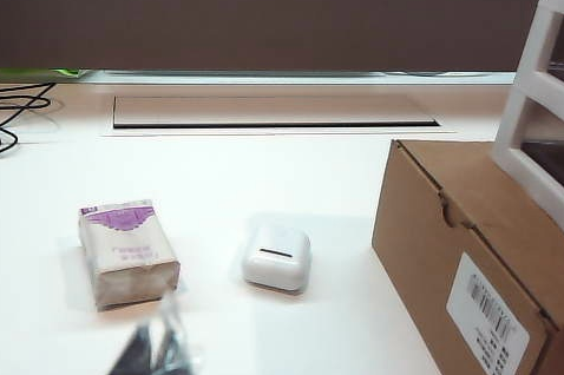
Question: Is it a move to the right to line the TCP up with the small white case at (279,257)? (yes/no)
Answer: Yes.

Question: quick check: the tissue pack at (126,252) left or right of the tool tip
Tell me briefly.
Answer: I'm going with left.

Question: Moving forward 30 cm along where it's aimed, does the hand stay short of the tissue pack at (126,252)? (yes/no)
Answer: No.

